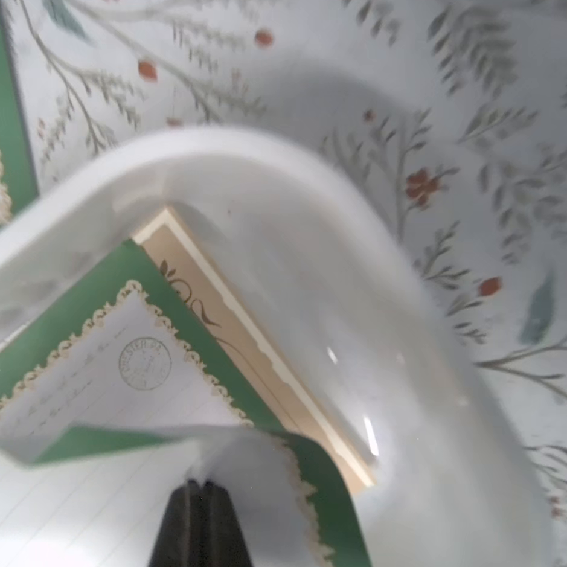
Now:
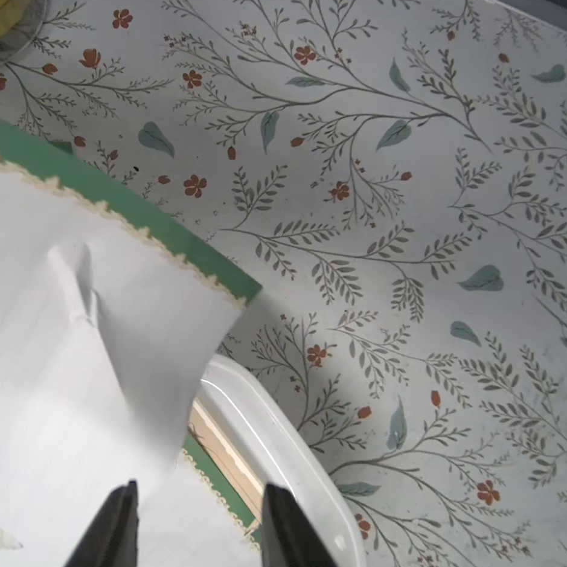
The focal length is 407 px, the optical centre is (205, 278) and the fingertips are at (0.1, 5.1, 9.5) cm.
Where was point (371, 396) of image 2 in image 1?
[504, 260]
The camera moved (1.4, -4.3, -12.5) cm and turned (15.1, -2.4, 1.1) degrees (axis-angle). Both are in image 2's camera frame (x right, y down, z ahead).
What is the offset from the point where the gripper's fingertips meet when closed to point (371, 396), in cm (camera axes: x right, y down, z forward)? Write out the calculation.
Same point in image 1: (504, 260)
Lens distortion: small
Corrected for the turn = (504, 260) rotated by (-15.1, 2.4, -1.1) degrees = (539, 364)
Disparity in x = 539 - 371 = 168 px
Pixels from centre = 539 - 205 = 334 px
Depth = (focal length * move right - pixels from centre * move ahead) / disparity = (407 * 1.4 - 334 * (-12.5)) / 168 = (569.8 - (-4175)) / 168 = 4744.8 / 168 = 28.2 cm
Right of the camera ~ 11.6 cm
Down from the camera ~ 7.6 cm
Offset = (right, down, depth) - fingertips = (11.6, 7.6, 28.2) - (0.1, 5.1, 9.5) = (11.5, 2.5, 18.7) cm
Would the fingertips close on that exact spot? no
